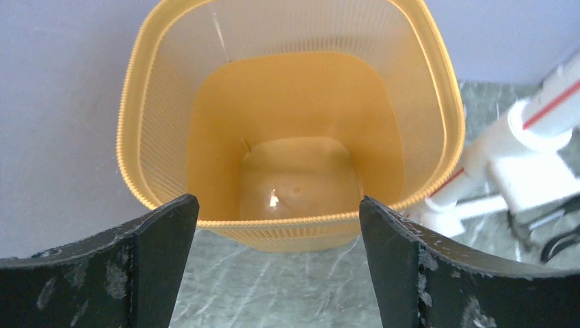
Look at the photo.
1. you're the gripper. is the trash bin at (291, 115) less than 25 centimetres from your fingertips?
No.
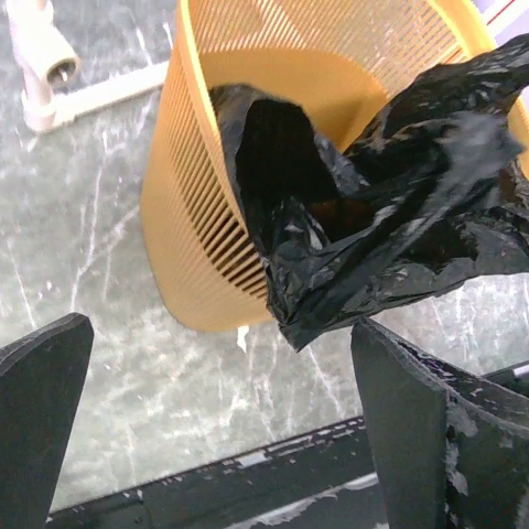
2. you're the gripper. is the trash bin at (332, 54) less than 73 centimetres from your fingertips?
Yes.
